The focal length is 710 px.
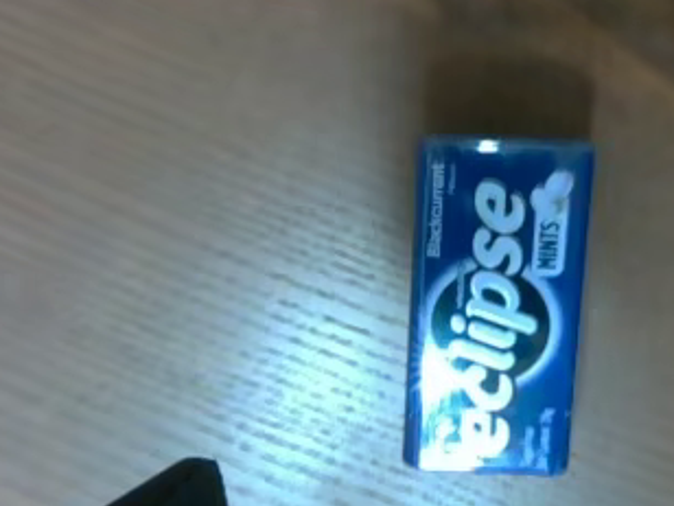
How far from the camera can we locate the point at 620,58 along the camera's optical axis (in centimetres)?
15.9

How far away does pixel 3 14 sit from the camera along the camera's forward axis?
0.187 meters

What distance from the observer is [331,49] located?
0.567 ft

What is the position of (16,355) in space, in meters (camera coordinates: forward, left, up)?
(0.204, 0.081, -0.027)

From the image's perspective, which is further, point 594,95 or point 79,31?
point 79,31

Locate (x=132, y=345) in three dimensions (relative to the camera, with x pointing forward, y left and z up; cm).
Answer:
(19.7, 5.1, -2.4)

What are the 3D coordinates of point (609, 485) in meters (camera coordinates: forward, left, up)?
(0.179, -0.072, -0.062)

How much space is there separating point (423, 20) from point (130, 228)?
0.089 metres

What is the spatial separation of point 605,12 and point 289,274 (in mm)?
100

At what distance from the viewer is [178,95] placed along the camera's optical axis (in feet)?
0.597

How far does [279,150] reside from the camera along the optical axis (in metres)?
0.180

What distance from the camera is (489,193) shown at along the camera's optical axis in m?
0.141

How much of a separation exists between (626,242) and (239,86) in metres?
0.102

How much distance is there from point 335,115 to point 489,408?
79 mm

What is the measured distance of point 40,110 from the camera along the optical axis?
190 millimetres

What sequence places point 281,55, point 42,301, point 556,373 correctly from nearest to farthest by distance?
1. point 556,373
2. point 281,55
3. point 42,301

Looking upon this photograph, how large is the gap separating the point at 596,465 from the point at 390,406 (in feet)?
0.186

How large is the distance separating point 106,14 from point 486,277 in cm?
11.1

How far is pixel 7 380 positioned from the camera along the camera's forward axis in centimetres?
20.6

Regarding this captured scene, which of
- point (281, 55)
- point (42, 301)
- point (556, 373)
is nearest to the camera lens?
point (556, 373)

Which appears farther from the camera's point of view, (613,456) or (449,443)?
(613,456)

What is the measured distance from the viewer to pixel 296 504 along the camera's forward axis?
0.197m

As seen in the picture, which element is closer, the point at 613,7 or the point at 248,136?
the point at 613,7
